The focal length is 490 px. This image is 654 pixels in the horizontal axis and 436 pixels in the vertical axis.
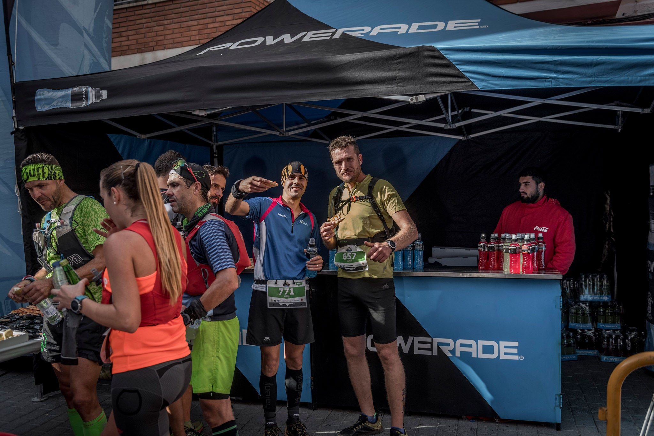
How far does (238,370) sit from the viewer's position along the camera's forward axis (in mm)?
4238

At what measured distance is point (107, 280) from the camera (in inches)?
79.4

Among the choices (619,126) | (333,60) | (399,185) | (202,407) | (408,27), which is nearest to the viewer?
(202,407)

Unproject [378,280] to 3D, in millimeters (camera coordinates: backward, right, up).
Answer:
(-3459, 368, -446)

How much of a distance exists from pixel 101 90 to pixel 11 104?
1359mm

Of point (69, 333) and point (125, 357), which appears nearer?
point (125, 357)

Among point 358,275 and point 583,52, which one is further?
point 358,275

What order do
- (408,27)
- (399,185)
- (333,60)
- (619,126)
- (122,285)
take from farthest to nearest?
(399,185), (619,126), (408,27), (333,60), (122,285)

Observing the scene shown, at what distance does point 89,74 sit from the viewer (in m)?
3.83

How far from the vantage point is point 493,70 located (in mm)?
2959

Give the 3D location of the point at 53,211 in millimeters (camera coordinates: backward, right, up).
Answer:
(-3131, -1762, 43)

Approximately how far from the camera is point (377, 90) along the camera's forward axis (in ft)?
10.2

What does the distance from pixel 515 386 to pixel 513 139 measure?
297cm

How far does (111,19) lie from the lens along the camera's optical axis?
5828 mm

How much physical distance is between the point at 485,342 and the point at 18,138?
416cm

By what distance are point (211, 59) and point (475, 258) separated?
3270 mm

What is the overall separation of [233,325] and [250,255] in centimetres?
338

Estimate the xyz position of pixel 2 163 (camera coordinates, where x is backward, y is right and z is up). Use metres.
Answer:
(-4.40, -2.95, 0.49)

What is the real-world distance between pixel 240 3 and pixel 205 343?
6978 millimetres

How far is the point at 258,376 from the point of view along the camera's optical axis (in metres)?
4.19

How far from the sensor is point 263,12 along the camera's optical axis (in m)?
4.75

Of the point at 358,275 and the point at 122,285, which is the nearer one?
the point at 122,285

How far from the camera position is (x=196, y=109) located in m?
3.50
